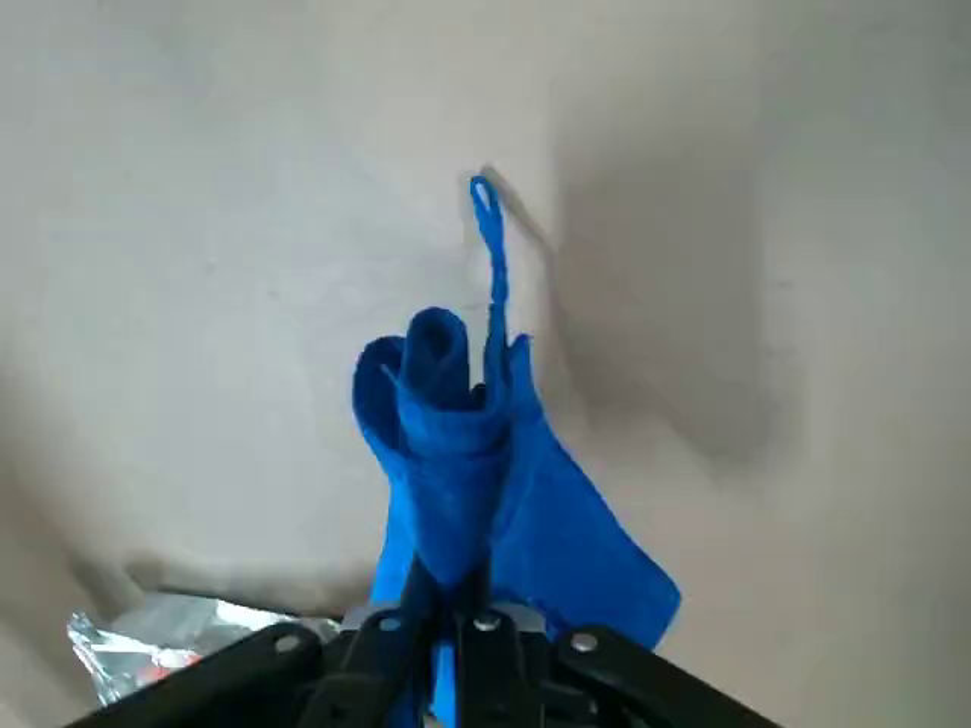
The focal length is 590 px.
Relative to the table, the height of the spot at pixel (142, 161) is 0.0 cm.
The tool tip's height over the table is 11.4 cm.
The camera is 21.5 cm above the table.
